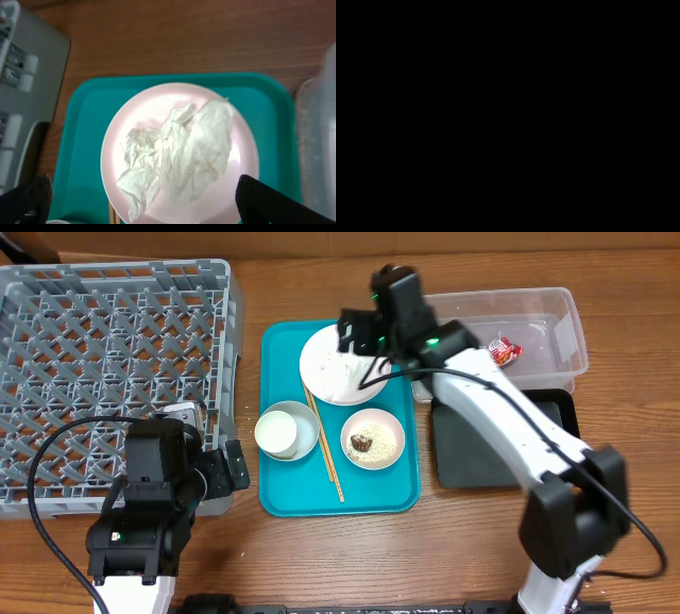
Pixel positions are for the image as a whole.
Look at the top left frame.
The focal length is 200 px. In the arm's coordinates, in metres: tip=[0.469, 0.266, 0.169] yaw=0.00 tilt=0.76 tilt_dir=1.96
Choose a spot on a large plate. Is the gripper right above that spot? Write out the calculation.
Large plate: pixel (133, 112)
Going straight down, the gripper lands at: (189, 173)
Error right in the image ≈ -0.071 m
Error up in the image ≈ 0.080 m
Image right, in the arm's axes = (cos(yaw), sin(yaw)) = (cos(0.00), sin(0.00)) = (1.000, 0.000)
Image up, in the arm's axes = (-sin(yaw), cos(yaw)) = (0.000, 1.000)
Move = error right × image right + error up × image up = -0.071 × (1.000, 0.000) + 0.080 × (0.000, 1.000) = (-0.071, 0.080) m
Target = tip + move = (0.469, 0.266) + (-0.071, 0.080) = (0.398, 0.346) m
Length of the move = √((-0.071)² + 0.080²) = 0.107 m
Lined up (within 0.02 m)? 0.107 ≥ 0.02, so no
